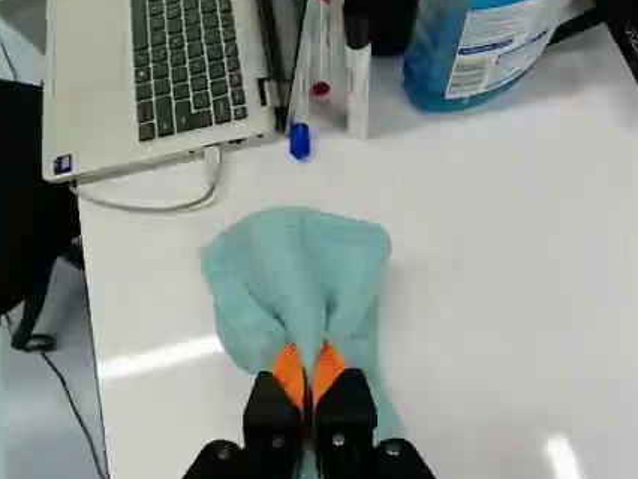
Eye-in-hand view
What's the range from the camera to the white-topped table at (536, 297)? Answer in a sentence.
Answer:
The z-distance from the camera to the white-topped table at (536, 297) is 26.8 cm.
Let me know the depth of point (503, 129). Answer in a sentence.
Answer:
Relative to the camera, point (503, 129) sits at a depth of 32.1 cm.
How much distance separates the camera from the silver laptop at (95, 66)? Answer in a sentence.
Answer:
The silver laptop at (95, 66) appears at a camera distance of 37.0 cm.
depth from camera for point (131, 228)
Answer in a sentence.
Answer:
The distance between the lens and point (131, 228) is 31.8 cm.
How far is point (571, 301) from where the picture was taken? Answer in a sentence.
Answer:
The distance from the camera to point (571, 301) is 26.4 cm.
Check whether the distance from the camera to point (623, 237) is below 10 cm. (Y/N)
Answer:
N
